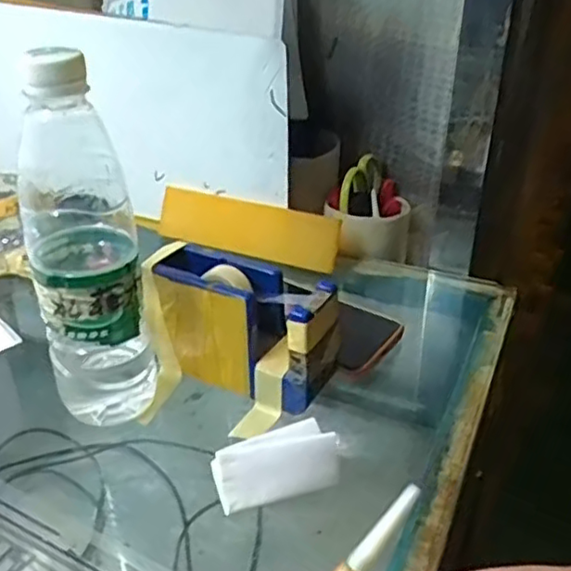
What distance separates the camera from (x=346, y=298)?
0.644m

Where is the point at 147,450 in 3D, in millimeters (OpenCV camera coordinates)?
(-132, 159, 623)

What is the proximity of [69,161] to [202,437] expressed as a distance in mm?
340

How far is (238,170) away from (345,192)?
4.08 inches

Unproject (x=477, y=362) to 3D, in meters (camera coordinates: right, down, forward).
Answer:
(0.139, 0.056, 0.471)

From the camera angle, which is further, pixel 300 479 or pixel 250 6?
pixel 250 6

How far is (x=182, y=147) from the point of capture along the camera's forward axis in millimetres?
640

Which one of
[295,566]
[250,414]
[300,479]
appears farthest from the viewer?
[295,566]

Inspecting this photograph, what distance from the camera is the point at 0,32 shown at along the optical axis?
2.145ft

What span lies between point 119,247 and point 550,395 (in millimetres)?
1074

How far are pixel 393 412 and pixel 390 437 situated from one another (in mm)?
34

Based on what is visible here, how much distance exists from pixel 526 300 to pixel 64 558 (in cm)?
100.7

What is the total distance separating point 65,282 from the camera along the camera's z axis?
1.177ft

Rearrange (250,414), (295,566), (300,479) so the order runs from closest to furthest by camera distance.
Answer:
1. (300,479)
2. (250,414)
3. (295,566)

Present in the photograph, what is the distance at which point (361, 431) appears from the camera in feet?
2.131

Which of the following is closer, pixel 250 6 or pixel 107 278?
pixel 107 278

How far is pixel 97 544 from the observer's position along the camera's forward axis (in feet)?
1.826

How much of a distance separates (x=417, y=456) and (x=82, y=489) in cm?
31.4

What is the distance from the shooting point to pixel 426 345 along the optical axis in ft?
2.075

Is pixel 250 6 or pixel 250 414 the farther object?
pixel 250 6

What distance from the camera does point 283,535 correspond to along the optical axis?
0.534 metres

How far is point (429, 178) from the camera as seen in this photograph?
0.647m

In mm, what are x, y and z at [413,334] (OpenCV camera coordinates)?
(126, 48, 638)
